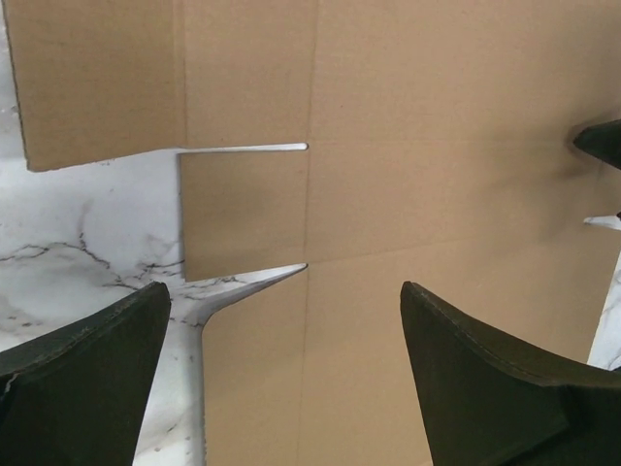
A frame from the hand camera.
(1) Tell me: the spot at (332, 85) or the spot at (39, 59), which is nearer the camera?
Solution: the spot at (39, 59)
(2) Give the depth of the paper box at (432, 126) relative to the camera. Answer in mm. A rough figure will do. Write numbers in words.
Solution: two hundred twenty-five millimetres
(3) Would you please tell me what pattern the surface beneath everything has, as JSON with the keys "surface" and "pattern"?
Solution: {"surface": "white", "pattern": "grey marble-like veins"}
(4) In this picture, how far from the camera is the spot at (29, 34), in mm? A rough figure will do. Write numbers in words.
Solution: one hundred thirty millimetres
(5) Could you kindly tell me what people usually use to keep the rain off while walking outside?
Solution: An umbrella or a raincoat
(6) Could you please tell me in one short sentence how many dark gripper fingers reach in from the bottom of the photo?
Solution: Two dark gripper fingers reach in from the bottom.
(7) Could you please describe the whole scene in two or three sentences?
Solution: A flat piece of brown cardboard with slots and fold creases, like an unfolded box, lies on a pale surface with dark veins. Two dark gripper fingers reach in from the bottom of the view, and another dark object shows at the right edge.
